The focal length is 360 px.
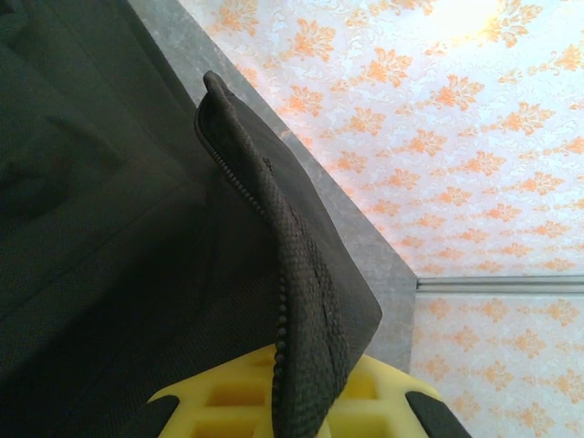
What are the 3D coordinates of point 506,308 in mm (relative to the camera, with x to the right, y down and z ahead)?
(494, 201, 802)

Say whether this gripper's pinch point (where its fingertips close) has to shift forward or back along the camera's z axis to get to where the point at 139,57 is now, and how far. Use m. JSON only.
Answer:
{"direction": "forward", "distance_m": 0.199}

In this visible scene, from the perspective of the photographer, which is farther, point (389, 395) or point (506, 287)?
point (506, 287)

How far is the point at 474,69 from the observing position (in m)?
0.408

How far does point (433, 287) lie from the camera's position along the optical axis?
35.76 inches

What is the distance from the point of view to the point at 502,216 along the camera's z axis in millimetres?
630

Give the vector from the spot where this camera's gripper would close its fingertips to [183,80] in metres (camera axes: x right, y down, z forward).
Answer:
(-0.114, -0.186, 0.294)

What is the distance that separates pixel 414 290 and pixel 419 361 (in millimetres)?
171

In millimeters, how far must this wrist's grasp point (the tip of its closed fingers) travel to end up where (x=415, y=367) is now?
880

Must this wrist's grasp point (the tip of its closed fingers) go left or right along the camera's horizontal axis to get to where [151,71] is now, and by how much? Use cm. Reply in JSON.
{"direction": "left", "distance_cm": 11.4}

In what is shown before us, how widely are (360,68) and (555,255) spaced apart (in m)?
0.567

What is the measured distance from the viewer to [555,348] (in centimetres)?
71.7

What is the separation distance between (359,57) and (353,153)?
177mm

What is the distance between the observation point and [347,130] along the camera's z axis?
1.765 ft

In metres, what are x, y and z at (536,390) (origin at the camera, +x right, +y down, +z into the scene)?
(0.491, 0.336, 0.703)

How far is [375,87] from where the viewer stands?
460 millimetres

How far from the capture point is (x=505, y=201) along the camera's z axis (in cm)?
59.3

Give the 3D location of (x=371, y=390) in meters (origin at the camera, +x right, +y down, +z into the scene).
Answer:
(0.016, 0.032, 0.067)

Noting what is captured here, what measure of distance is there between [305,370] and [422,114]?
484 mm

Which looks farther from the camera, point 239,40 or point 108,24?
point 239,40

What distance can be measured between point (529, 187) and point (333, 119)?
1.065 ft

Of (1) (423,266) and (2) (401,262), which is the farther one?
(1) (423,266)

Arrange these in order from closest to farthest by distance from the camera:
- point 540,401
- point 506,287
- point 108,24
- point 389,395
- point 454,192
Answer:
point 389,395 < point 108,24 < point 454,192 < point 540,401 < point 506,287

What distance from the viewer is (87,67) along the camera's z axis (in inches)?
10.20

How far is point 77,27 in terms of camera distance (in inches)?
10.29

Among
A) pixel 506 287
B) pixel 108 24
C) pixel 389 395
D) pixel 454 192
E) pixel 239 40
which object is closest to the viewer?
pixel 389 395

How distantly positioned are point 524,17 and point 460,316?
27.12 inches
